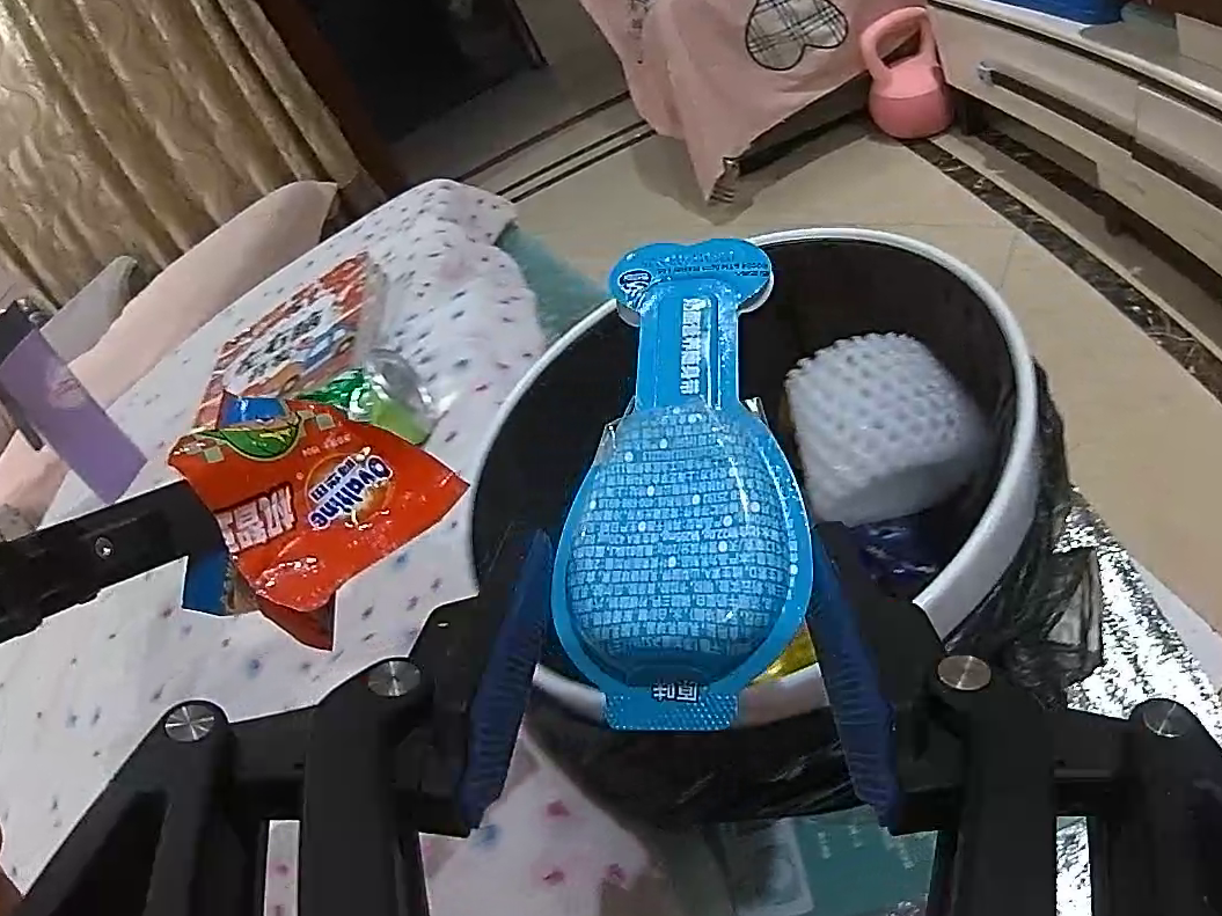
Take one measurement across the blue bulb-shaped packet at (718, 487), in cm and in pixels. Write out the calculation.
Physical size ~ 3.7 cm
Endpoints: (583, 479), (800, 492)
Size in the image = sqrt((800 - 583)**2 + (492 - 479)**2) = 217 px
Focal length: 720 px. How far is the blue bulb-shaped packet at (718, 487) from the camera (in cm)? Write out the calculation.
Depth = focal length * physical size / size in the image = 720 * 3.7 / 217 = 12.3 cm
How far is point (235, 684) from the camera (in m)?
0.260
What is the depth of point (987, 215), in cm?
107.6
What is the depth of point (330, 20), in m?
2.946
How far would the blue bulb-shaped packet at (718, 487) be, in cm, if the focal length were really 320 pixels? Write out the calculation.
Depth = focal length * physical size / size in the image = 320 * 3.7 / 217 = 5.5 cm
